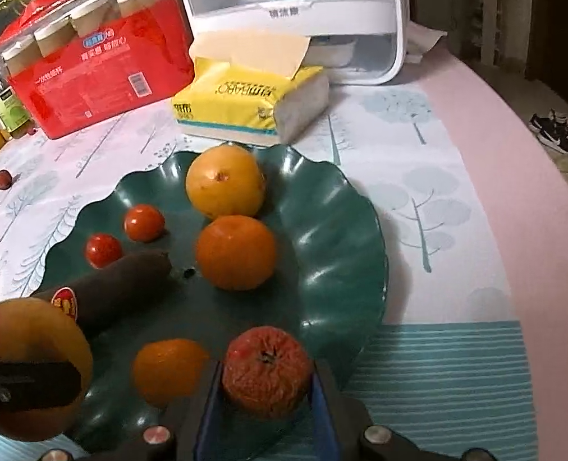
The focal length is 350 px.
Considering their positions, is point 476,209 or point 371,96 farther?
point 371,96

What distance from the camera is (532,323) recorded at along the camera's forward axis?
0.160m

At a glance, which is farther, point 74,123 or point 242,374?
point 74,123

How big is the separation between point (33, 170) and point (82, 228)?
0.967ft

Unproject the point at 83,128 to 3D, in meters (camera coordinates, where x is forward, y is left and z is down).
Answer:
(0.477, 0.321, -0.179)

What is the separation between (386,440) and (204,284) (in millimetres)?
157

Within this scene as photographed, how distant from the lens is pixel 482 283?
0.606ft

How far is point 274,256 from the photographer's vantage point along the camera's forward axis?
0.182 meters

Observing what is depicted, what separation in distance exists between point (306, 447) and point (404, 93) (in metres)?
0.373

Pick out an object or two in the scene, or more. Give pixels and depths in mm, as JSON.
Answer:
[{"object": "small wrinkled red fruit", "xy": [267, 379], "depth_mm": 98}]

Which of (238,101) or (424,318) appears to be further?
(238,101)

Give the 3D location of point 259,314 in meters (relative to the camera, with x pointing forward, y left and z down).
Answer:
(0.185, 0.013, 0.046)

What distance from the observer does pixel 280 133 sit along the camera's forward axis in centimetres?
29.4

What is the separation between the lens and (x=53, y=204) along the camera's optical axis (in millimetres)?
332

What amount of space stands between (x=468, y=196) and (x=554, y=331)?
121 millimetres

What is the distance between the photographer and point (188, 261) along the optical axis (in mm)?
222

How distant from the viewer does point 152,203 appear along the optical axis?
26.9cm

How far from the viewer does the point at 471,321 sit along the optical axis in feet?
0.555
